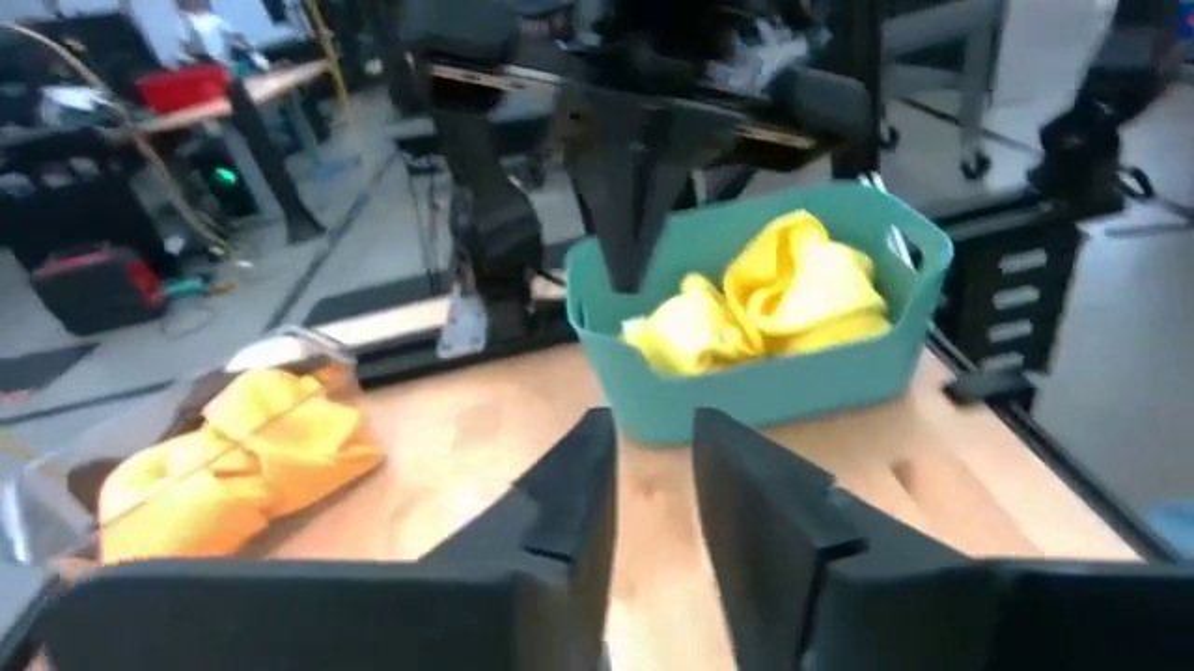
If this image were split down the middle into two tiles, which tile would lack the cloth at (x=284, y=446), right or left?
right

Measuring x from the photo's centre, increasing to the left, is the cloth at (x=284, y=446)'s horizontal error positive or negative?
positive

